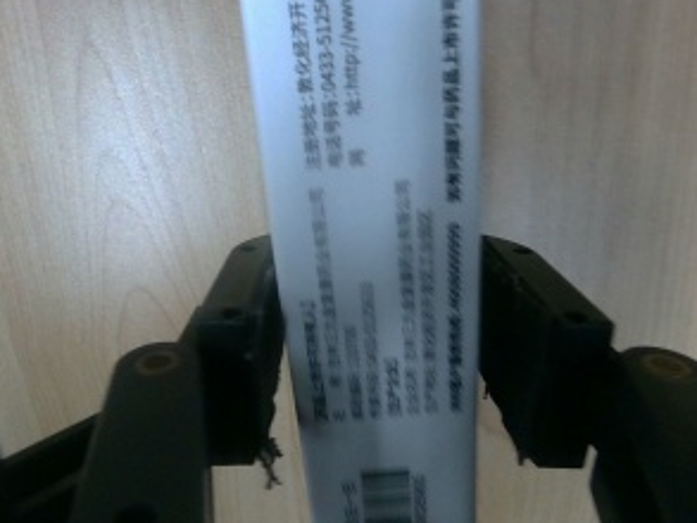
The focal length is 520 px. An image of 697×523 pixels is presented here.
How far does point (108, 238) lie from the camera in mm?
162

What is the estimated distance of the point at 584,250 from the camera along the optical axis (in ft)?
0.576

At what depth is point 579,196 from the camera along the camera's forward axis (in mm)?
168

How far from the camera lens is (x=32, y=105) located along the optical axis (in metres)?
0.146

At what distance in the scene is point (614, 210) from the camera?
0.561ft

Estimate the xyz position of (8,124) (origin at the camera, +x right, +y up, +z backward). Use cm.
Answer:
(-10.1, 4.0, -14.7)

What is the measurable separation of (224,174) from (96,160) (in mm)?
39

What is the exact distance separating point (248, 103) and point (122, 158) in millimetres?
42

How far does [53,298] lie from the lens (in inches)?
6.61

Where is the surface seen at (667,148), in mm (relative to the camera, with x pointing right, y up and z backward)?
(100, 35, -165)

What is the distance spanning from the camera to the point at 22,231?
15.9 cm

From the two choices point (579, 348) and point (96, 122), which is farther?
point (96, 122)

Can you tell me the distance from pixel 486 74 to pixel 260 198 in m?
0.077

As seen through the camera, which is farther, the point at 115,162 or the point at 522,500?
the point at 522,500

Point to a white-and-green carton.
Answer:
[365, 208]

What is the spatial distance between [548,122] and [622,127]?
0.023 m

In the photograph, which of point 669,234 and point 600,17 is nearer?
point 600,17

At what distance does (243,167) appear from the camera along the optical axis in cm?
15.7
